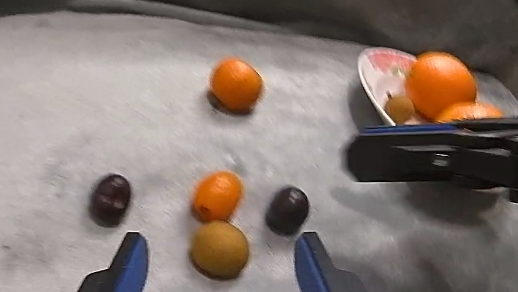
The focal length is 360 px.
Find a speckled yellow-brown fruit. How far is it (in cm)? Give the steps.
Location: (221, 246)
Opposite edges: (192, 240), (247, 259)
Size in the image = √((247 − 192)² + (259 − 240)²) = 58 px
Actual size ≈ 2.6 cm
Depth = focal length × actual size ÷ size in the image = 360 × 2.6 ÷ 58 = 16.1 cm
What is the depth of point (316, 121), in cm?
26.4
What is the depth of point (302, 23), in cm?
37.2
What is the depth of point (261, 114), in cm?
25.4
